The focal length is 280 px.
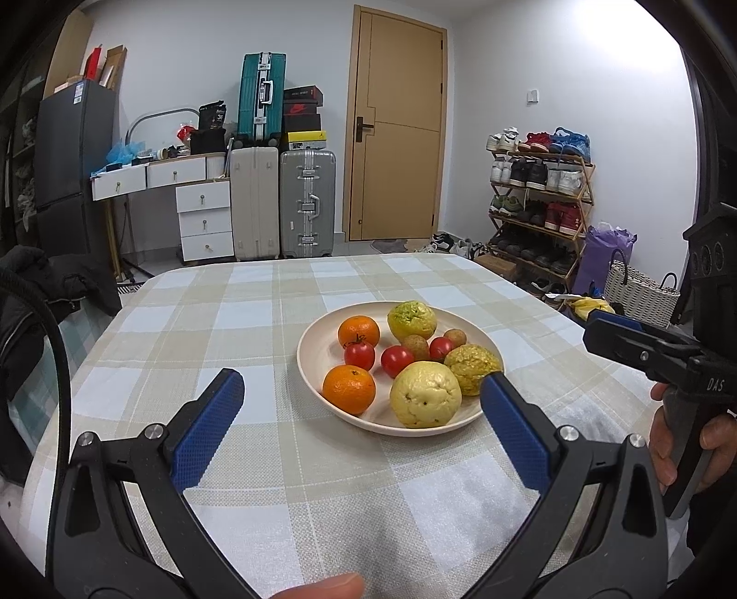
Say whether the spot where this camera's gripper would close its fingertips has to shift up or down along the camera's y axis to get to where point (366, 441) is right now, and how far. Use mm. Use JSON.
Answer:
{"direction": "down", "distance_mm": 78}

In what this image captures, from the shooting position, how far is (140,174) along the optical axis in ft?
4.50

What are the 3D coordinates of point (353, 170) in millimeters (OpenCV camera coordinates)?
(-72, -1204, 2715)

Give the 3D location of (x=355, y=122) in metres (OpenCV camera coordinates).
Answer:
(-0.052, -1.662, 2.500)

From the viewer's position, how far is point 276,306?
0.37m

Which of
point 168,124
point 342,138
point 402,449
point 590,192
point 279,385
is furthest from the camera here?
point 342,138

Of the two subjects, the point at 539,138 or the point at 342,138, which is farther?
the point at 342,138

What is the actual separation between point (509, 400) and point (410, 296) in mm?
352

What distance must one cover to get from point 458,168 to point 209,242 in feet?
8.93

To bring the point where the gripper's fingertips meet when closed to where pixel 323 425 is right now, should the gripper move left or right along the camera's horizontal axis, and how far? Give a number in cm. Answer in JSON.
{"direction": "left", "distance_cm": 2.9}

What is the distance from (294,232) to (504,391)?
1985 mm

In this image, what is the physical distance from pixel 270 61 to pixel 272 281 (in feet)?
6.32

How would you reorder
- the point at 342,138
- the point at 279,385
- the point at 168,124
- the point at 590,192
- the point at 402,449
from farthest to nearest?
the point at 342,138 > the point at 168,124 > the point at 590,192 > the point at 279,385 > the point at 402,449

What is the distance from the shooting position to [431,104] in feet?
8.83

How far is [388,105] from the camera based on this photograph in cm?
253.1

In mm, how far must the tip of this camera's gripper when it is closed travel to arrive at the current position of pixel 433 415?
81

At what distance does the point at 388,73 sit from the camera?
2.36 meters

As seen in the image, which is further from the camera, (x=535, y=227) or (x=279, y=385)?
(x=535, y=227)

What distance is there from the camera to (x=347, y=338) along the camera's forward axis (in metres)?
0.27

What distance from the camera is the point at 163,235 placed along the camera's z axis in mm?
2093

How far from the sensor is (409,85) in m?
2.50

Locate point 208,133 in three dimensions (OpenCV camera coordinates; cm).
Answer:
(-105.0, -106.7, 152.8)

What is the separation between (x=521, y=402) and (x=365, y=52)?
3.23 m

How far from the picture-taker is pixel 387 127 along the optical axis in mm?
2642

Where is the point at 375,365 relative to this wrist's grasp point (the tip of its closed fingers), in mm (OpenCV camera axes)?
(14, 39, 135)

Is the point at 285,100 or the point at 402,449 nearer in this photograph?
the point at 402,449

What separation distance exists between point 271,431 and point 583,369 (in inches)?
13.85
